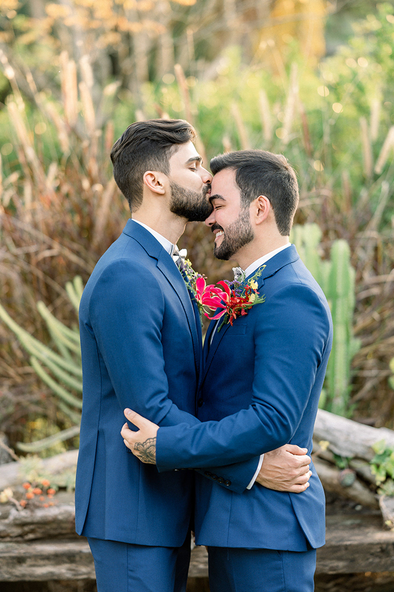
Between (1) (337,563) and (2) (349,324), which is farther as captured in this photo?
(2) (349,324)

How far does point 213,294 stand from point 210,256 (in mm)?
2565

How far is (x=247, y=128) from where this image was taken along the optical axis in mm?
6907

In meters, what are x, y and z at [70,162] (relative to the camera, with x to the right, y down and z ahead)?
(-1.14, -1.21, 4.93)

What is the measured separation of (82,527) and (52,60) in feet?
26.6

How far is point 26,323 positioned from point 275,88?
544 centimetres

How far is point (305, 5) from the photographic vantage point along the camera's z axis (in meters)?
12.5

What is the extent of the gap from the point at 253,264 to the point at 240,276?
2.7 inches

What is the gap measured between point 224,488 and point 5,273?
129 inches

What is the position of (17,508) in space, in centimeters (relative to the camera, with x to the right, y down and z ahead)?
(-109, 128, 328)

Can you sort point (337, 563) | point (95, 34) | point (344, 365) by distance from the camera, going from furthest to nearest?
point (95, 34), point (344, 365), point (337, 563)

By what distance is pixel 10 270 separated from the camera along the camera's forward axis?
14.9 ft

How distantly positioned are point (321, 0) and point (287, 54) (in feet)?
16.5

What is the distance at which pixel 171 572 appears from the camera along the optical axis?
193cm

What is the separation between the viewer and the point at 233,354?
1947 millimetres

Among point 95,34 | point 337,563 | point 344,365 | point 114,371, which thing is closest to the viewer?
point 114,371

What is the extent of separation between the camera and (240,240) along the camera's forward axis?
80.6 inches

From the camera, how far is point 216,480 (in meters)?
1.85

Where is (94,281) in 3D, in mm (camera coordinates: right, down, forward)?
(-356, -52, 1886)

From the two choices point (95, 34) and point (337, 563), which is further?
point (95, 34)

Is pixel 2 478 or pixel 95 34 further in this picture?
pixel 95 34

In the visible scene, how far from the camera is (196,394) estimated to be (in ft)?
6.88

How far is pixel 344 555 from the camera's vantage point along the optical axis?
3.08 meters
